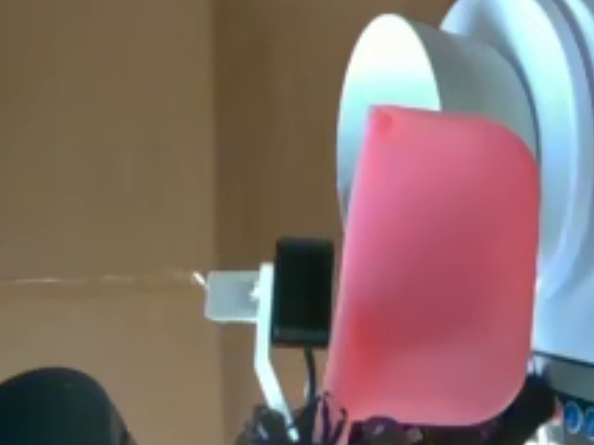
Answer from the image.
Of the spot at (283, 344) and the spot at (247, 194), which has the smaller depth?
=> The spot at (283, 344)
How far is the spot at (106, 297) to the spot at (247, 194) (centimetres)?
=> 25.9 cm
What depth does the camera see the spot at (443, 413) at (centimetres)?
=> 11.0 cm
